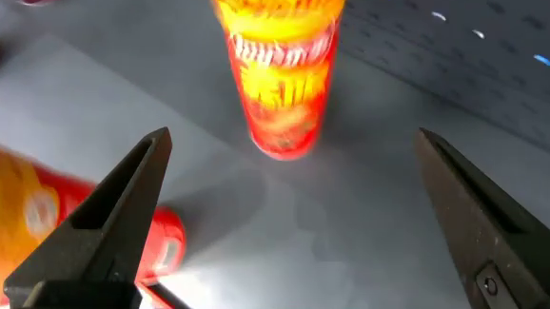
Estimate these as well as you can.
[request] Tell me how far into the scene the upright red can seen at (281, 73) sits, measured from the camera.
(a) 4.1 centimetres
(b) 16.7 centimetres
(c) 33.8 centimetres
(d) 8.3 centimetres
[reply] b
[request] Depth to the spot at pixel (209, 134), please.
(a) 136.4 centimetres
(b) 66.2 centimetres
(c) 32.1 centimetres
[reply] c
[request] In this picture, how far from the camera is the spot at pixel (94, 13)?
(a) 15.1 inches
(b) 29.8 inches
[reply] a
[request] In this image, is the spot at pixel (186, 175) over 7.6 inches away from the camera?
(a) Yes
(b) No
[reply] a
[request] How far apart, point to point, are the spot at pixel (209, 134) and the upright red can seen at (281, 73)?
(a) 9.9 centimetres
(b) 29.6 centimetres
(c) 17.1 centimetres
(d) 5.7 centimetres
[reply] c
